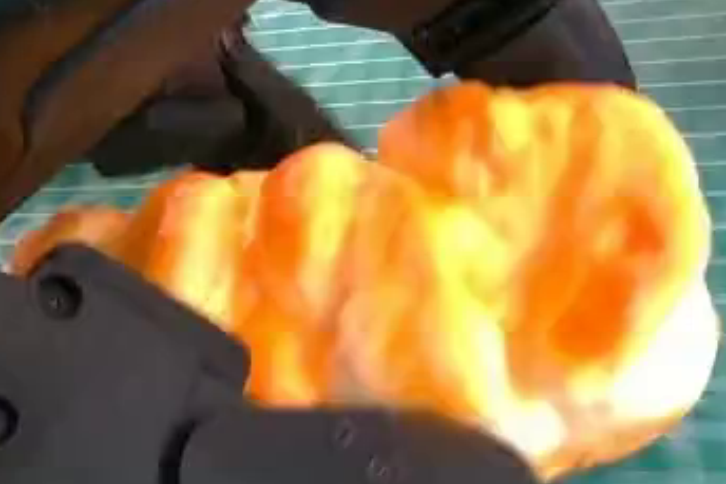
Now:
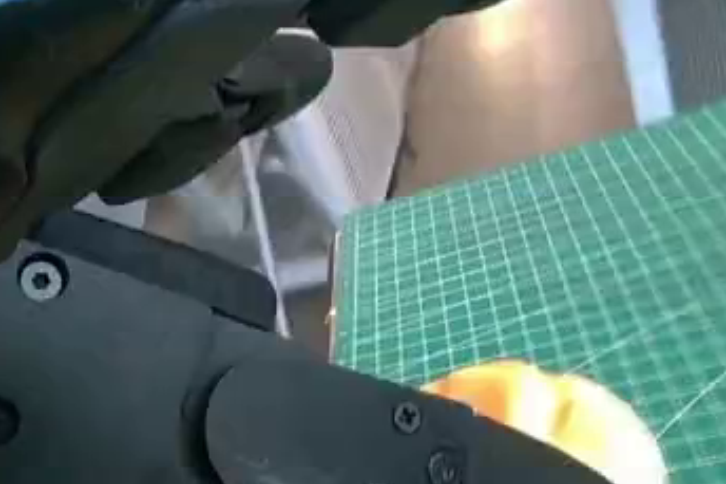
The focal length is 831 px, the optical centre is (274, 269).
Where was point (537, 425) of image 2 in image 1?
out of view
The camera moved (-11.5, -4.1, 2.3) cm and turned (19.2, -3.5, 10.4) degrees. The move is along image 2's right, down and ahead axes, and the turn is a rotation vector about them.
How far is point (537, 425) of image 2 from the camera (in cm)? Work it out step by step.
Match in image 1: out of view, so can't triangulate
Depth: about 21.1 cm
